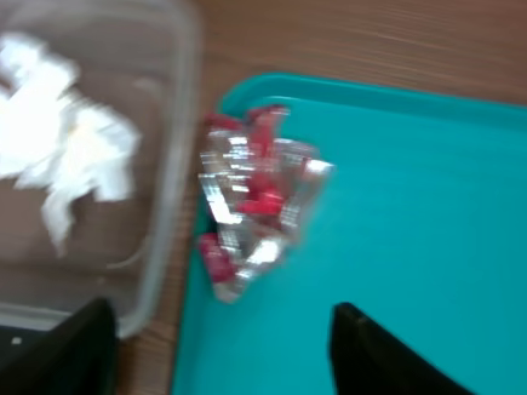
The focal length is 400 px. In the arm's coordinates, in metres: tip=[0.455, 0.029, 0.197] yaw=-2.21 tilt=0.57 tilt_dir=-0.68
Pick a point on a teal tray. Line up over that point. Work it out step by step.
Teal tray: pixel (458, 242)
Going straight down, the gripper lands at: (215, 257)
Offset right in the image ≈ 0.183 m
Offset up in the image ≈ 0.009 m
Image right, in the arm's axes = (cos(yaw), sin(yaw)) = (cos(-2.21), sin(-2.21)) = (-0.597, -0.803)
Image up, in the arm's axes = (-sin(yaw), cos(yaw)) = (0.803, -0.597)
Move = offset right * image right + offset up * image up = 0.183 * (-0.597, -0.803) + 0.009 * (0.803, -0.597) = (-0.102, -0.152) m
New position = tip + move = (0.455, 0.029) + (-0.102, -0.152) = (0.353, -0.123) m
Length of the move = sqrt((-0.102)^2 + (-0.152)^2) = 0.183 m
Lined up before the move (within 0.02 m)? 0.183 >= 0.02, so no
